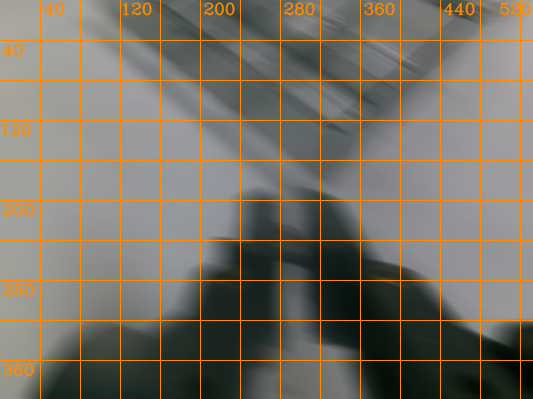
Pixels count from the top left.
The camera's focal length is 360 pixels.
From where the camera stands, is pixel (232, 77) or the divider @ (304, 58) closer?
Pixel (232, 77)

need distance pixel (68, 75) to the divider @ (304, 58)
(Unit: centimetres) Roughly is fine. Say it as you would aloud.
Fourteen centimetres

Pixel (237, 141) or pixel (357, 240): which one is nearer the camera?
Pixel (357, 240)

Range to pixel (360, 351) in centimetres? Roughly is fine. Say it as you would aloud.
Seven centimetres

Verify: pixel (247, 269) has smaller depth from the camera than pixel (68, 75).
Yes

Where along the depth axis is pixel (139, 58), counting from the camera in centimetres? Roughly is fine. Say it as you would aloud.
Twenty-two centimetres

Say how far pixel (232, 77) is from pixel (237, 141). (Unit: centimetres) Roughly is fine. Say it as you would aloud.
Four centimetres

